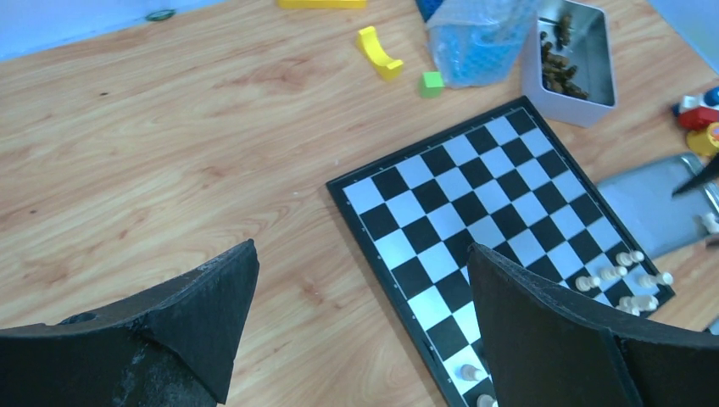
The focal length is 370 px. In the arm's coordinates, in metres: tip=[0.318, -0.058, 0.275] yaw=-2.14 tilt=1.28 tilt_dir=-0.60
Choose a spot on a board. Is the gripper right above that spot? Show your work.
Board: pixel (487, 186)
Spot straight below the gripper: (334, 316)
Offset right in the image ≈ 0.182 m
Offset up in the image ≈ 0.156 m
Image right, in the arm's axes = (cos(yaw), sin(yaw)) = (cos(-2.14), sin(-2.14)) = (-0.539, -0.842)
Image up, in the arm's axes = (-sin(yaw), cos(yaw)) = (0.842, -0.539)
Move = offset right × image right + offset up × image up = 0.182 × (-0.539, -0.842) + 0.156 × (0.842, -0.539) = (0.033, -0.237) m
Target = tip + move = (0.318, -0.058) + (0.033, -0.237) = (0.351, -0.295) m
Distance to move = √(0.033² + (-0.237)²) = 0.239 m
Lined up (within 0.02 m)? 0.239 ≥ 0.02, so no
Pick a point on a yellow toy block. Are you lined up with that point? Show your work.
Yellow toy block: pixel (387, 65)
Spot straight below the gripper: (334, 316)
Offset right in the image ≈ 0.058 m
Offset up in the image ≈ 0.322 m
Image right, in the arm's axes = (cos(yaw), sin(yaw)) = (cos(-2.14), sin(-2.14)) = (-0.539, -0.842)
Image up, in the arm's axes = (-sin(yaw), cos(yaw)) = (0.842, -0.539)
Move = offset right × image right + offset up × image up = 0.058 × (-0.539, -0.842) + 0.322 × (0.842, -0.539) = (0.240, -0.222) m
Target = tip + move = (0.318, -0.058) + (0.240, -0.222) = (0.558, -0.280) m
Distance to move = √(0.240² + (-0.222)²) = 0.327 m
Lined up (within 0.02 m)? 0.327 ≥ 0.02, so no
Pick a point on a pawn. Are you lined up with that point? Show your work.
Pawn: pixel (662, 279)
Spot straight below the gripper: (334, 316)
Offset right in the image ≈ 0.379 m
Offset up in the image ≈ 0.043 m
Image right, in the arm's axes = (cos(yaw), sin(yaw)) = (cos(-2.14), sin(-2.14)) = (-0.539, -0.842)
Image up, in the arm's axes = (-sin(yaw), cos(yaw)) = (0.842, -0.539)
Move = offset right × image right + offset up × image up = 0.379 × (-0.539, -0.842) + 0.043 × (0.842, -0.539) = (-0.168, -0.342) m
Target = tip + move = (0.318, -0.058) + (-0.168, -0.342) = (0.150, -0.400) m
Distance to move = √((-0.168)² + (-0.342)²) = 0.381 m
Lined up (within 0.02 m)? 0.381 ≥ 0.02, so no
